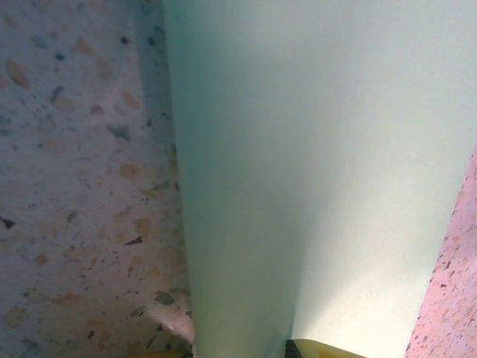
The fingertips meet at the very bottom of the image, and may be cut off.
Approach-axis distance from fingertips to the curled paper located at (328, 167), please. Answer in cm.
0.8 cm
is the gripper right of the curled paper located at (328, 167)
No
